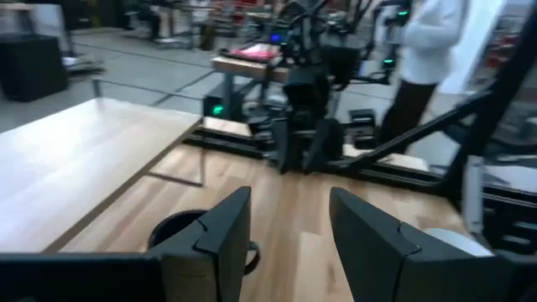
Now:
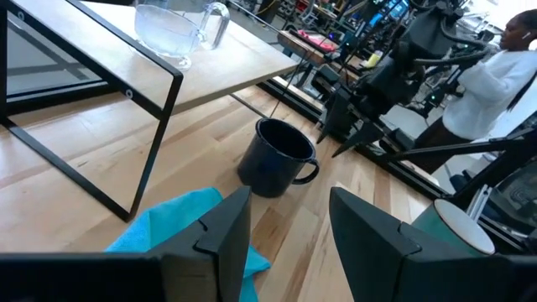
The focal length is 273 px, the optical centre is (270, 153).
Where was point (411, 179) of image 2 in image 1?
[390, 178]
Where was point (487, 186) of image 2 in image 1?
[476, 157]
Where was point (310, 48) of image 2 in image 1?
[248, 64]
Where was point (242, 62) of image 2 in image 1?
[99, 169]
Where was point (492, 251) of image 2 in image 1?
hidden
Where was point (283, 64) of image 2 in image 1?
[175, 132]
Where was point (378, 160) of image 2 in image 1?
[347, 172]
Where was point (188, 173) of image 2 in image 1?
out of view
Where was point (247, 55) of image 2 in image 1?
[116, 149]
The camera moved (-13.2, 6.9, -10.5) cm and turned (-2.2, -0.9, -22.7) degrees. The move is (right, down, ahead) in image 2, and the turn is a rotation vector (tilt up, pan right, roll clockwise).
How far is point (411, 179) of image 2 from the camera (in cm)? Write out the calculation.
In image 1: (390, 178)
Lens distortion: small
With the camera's turn undone = (390, 178) rotated by (2.2, 0.9, 22.7) degrees = (377, 213)
Parallax in x = 377 - 411 = -34 px
Pixels from centre = 377 - 270 = 107 px
Depth = (focal length × move right - pixels from centre × move ahead) / parallax = (273 × (-13.2) - 107 × (-10.5)) / (-34) = (-3603.6 - (-1123.5)) / (-34) = -2480.1 / (-34) = 72.9 cm
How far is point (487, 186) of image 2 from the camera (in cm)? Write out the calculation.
In image 1: (476, 157)
Lens distortion: small
With the camera's turn undone = (476, 157) rotated by (2.2, 0.9, 22.7) degrees = (466, 227)
Parallax in y = 227 - 186 = 41 px
Pixels from centre = 227 - 153 = 74 px
Depth = (focal length × move down - pixels from centre × move ahead) / parallax = (273 × 6.9 - 74 × (-10.5)) / 41 = (1883.7 - (-777)) / 41 = 2660.7 / 41 = 64.9 cm
